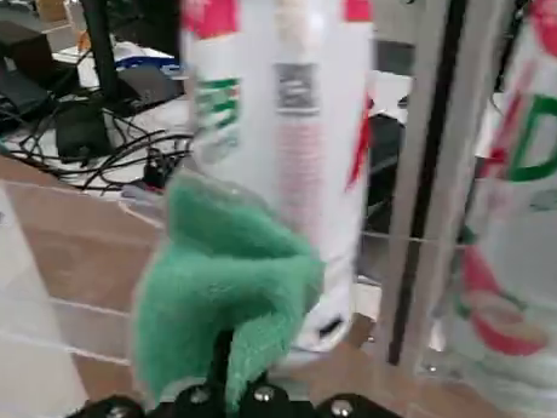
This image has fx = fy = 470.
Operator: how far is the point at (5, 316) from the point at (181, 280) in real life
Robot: Roughly 114 mm in a straight line.
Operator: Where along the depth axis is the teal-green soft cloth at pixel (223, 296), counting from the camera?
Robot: The depth is 145 mm.
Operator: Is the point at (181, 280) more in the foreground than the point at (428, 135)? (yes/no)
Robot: yes
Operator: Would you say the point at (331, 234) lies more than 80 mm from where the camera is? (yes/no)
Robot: yes
